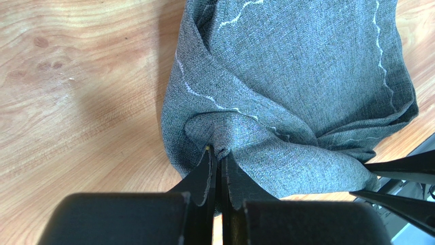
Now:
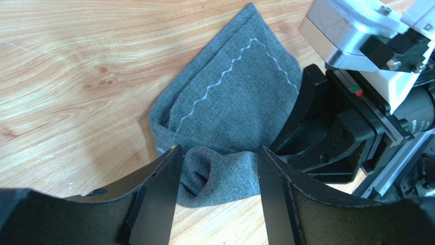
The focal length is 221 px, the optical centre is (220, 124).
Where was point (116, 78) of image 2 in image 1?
[68, 58]
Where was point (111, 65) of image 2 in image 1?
[55, 33]
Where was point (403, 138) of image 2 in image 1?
moved
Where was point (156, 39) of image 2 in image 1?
out of view
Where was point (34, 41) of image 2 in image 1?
out of view
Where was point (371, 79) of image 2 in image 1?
out of view
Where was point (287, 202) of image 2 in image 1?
on the gripper
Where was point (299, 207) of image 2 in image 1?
on the gripper
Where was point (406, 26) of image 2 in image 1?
out of view
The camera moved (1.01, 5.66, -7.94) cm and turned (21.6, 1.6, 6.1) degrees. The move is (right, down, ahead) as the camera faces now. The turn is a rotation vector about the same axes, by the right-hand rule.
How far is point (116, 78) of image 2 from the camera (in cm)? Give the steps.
Same point in image 1: (68, 58)
Lens distortion: small
Corrected for the turn = (68, 58) rotated by (-21.6, -1.6, -6.1) degrees = (61, 159)
Disparity in y = 159 - 78 = 81 px
Pixels from centre = 159 - 124 = 35 px
Depth = (focal length * move down - pixels from centre * move ahead) / disparity = (221 * 5.66 - 35 * (-7.94)) / 81 = (1250.86 - (-277.9)) / 81 = 1528.76 / 81 = 18.9 cm
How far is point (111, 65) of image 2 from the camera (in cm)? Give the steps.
Same point in image 1: (55, 33)
Lens distortion: small
Corrected for the turn = (55, 33) rotated by (-21.6, -1.6, -6.1) degrees = (52, 137)
Disparity in y = 137 - 65 = 72 px
Pixels from centre = 137 - 124 = 13 px
Depth = (focal length * move down - pixels from centre * move ahead) / disparity = (221 * 5.66 - 13 * (-7.94)) / 72 = (1250.86 - (-103.22)) / 72 = 1354.08 / 72 = 18.8 cm
